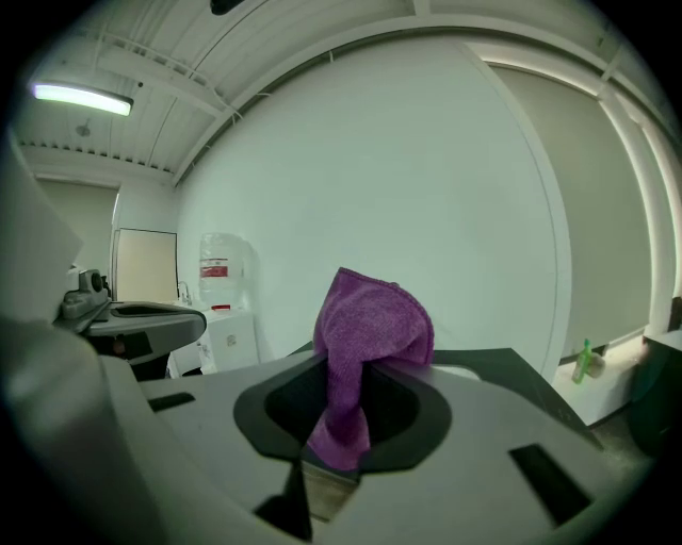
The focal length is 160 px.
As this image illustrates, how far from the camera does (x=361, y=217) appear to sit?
641 mm

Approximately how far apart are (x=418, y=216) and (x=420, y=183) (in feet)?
0.442

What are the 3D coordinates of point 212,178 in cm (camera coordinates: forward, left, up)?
(126.6, 136.8, 98.2)

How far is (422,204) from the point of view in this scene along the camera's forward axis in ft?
1.778

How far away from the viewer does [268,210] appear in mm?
872

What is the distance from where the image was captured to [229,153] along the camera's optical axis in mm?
1143

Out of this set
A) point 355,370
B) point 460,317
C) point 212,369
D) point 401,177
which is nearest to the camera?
point 355,370

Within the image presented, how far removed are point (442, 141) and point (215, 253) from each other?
1.255 metres

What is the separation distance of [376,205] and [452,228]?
0.984ft

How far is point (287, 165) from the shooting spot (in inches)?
32.10

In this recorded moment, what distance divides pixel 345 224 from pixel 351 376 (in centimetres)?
64.5

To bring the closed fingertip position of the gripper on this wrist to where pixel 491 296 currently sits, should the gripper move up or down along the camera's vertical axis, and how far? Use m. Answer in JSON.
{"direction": "down", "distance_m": 0.034}

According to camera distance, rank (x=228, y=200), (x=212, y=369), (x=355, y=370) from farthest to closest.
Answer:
(x=228, y=200) → (x=212, y=369) → (x=355, y=370)

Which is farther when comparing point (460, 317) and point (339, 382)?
point (460, 317)

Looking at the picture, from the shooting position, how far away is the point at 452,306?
51.1cm

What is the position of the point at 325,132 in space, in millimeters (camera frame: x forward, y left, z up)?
(707, 98, 755)

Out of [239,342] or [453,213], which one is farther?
[239,342]

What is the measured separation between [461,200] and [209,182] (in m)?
2.157

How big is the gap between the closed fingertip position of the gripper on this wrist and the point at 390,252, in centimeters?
54.2

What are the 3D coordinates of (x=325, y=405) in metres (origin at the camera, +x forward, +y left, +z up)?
(0.088, 0.012, -0.088)

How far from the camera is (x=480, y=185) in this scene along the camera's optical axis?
0.446m

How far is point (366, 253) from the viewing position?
0.639 meters

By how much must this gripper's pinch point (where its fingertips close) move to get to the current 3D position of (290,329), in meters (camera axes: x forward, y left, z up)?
(0.708, 0.278, -0.255)

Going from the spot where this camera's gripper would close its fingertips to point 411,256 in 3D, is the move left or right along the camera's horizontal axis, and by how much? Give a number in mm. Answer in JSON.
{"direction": "right", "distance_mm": 259}

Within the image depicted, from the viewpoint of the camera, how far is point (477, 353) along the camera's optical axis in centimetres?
45.2

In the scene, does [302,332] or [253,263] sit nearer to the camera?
[302,332]

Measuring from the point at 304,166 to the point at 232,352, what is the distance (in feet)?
3.687
